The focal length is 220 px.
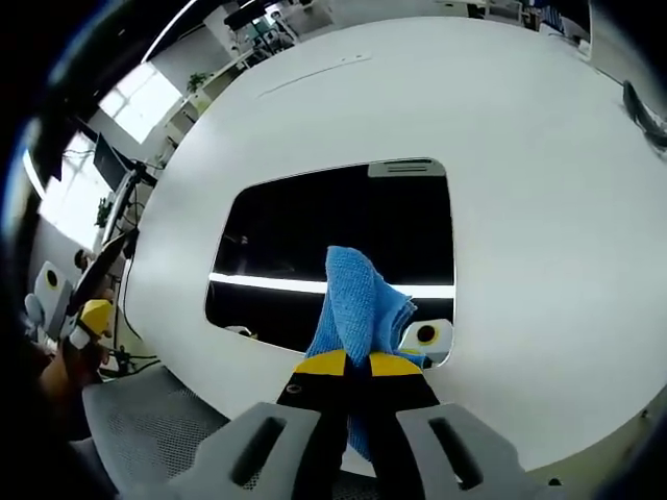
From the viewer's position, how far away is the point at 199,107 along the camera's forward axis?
7.857 ft

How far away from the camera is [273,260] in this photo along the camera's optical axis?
180 millimetres

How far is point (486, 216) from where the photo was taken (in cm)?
13.6

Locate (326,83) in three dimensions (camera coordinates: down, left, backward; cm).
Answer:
(-29.8, 3.5, -29.9)

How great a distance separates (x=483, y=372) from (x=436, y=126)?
8.58 inches

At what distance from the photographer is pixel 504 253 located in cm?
12.2

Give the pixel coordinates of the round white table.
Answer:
(542, 207)

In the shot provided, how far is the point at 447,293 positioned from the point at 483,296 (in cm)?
2.6

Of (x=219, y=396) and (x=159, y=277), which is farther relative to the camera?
(x=159, y=277)

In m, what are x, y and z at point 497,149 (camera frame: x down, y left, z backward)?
(-0.096, -0.139, -0.150)

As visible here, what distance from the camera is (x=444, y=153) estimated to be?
16.7 centimetres

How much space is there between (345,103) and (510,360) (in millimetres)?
328

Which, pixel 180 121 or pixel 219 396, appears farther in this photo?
pixel 180 121

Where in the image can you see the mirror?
(312, 224)

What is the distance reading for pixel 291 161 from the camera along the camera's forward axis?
0.231 m

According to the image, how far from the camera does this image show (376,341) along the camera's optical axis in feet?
0.352

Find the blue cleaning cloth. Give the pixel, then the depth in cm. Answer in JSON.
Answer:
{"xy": [359, 298], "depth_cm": 11.3}

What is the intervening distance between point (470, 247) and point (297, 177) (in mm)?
172

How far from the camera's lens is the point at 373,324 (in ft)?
0.357

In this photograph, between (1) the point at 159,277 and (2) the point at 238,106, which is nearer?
(1) the point at 159,277
